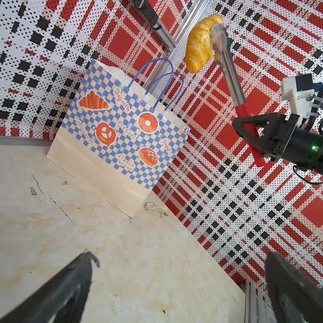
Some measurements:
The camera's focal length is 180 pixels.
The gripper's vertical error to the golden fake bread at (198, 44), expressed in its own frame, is 0.12 m up.
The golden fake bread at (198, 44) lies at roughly 0.39 m from the camera.
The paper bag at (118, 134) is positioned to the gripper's left.
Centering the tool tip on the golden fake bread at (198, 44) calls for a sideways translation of 0.05 m to the right.
